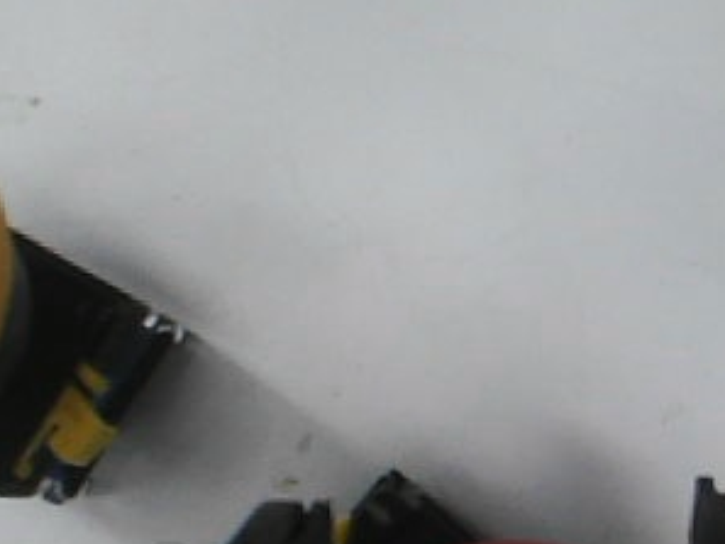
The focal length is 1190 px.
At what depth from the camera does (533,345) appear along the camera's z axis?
0.599 feet

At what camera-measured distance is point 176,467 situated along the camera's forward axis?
7.19 inches

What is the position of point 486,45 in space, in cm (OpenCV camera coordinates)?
(2.0, -3.6, 19.3)

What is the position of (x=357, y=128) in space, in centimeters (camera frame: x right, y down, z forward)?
(-0.1, -2.3, 19.1)

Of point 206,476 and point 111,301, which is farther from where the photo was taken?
point 206,476

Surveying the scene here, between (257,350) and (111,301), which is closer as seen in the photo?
(111,301)

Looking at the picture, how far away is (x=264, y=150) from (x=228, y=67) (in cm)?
1.5

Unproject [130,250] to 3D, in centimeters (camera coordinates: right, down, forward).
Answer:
(-3.5, -0.3, 19.0)

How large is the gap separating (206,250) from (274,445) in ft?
0.105

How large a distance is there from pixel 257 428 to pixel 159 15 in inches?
2.66

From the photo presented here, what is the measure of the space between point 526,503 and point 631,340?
3.0 centimetres

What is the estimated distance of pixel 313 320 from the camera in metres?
0.185

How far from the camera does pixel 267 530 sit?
116 millimetres

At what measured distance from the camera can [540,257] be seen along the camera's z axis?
7.28 inches

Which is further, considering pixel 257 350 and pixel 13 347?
pixel 257 350

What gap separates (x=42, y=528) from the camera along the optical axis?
182 mm

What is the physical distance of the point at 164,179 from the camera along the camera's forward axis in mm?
192

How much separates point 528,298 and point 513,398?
0.016 metres

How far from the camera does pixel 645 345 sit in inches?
7.14

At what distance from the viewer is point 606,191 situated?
186 mm

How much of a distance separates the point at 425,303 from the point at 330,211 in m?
0.021
